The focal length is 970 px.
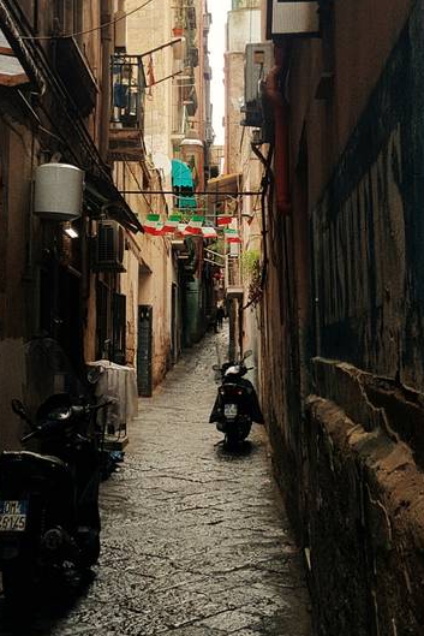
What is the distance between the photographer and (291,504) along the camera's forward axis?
24.5 feet

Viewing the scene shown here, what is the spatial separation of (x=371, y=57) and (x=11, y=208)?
5079 mm

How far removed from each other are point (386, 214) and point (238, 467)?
8.58 m

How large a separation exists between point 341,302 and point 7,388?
3667mm

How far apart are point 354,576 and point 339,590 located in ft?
1.48

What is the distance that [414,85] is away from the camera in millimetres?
2294

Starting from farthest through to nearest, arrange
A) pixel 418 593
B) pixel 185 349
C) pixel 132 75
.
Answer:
pixel 185 349 → pixel 132 75 → pixel 418 593

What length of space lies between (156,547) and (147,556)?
0.27 meters

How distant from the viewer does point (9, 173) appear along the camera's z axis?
7.63 metres

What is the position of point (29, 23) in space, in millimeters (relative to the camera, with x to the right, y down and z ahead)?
(-1656, -2672, 8645)

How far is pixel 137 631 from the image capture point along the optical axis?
491cm

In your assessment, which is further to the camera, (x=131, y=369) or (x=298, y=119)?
(x=131, y=369)

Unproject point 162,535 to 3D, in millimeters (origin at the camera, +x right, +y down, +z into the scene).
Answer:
(-372, 1622, 7336)

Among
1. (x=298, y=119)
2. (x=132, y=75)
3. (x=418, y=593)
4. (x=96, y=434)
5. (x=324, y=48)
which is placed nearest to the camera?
(x=418, y=593)

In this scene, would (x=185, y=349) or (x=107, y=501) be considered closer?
(x=107, y=501)

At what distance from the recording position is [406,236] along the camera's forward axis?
250cm

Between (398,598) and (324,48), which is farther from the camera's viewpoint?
(324,48)

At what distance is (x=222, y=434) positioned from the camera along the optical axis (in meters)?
14.5

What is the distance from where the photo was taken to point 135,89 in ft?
52.0

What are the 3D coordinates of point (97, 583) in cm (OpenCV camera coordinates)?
(-69, 159, 589)

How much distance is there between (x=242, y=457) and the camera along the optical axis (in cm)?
1211

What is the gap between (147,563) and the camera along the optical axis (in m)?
6.42

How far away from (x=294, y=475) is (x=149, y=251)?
17534 millimetres
